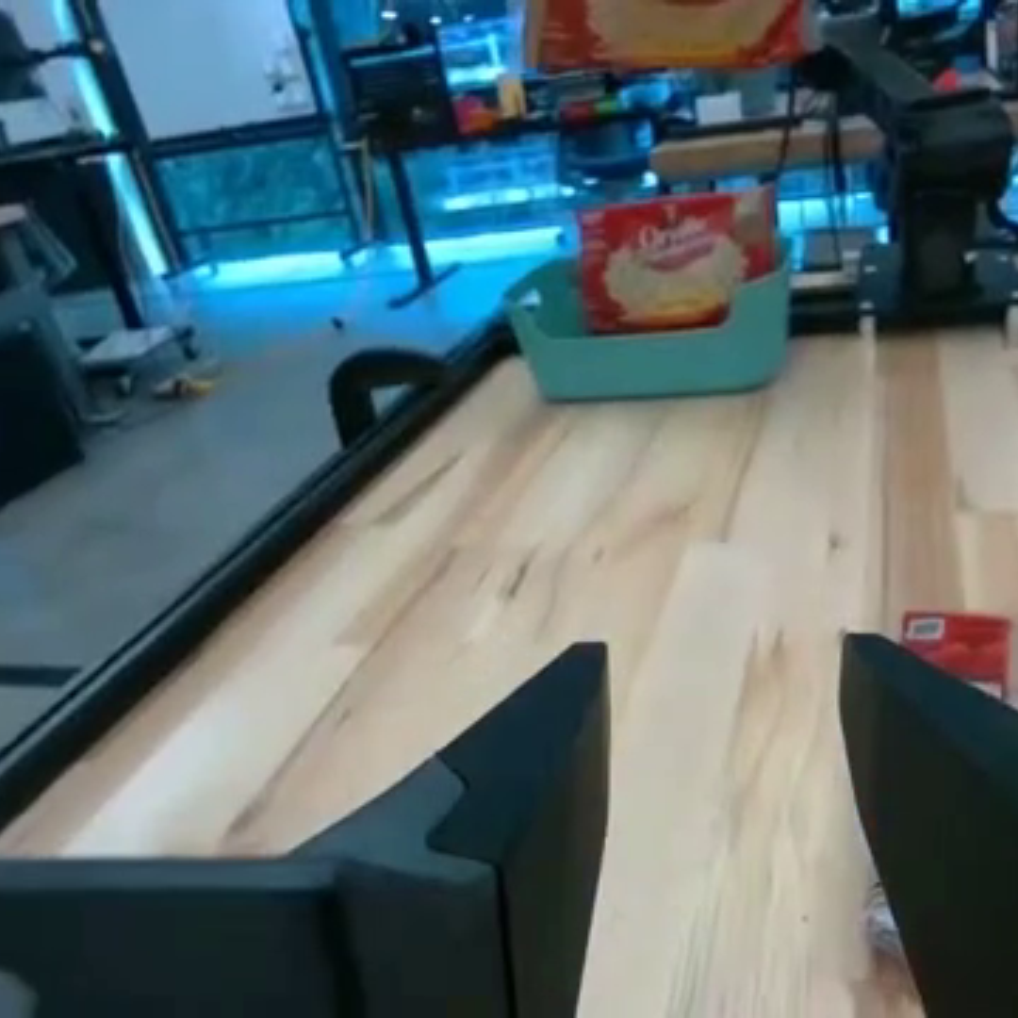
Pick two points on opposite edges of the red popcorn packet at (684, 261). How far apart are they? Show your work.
True span: about 14.6 cm
Edges: (581, 272), (776, 252)
Apparent span = sqrt((776 - 581)^2 + (272 - 252)^2) = 196 px
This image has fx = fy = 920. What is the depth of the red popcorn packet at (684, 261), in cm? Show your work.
Depth = focal length * true span / apparent span = 920 * 14.6 / 196 = 68.5 cm
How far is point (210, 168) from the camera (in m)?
4.646
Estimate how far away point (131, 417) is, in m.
3.869
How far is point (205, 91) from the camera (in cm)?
446.5
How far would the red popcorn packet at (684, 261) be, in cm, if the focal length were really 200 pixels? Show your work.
Depth = focal length * true span / apparent span = 200 * 14.6 / 196 = 14.9 cm
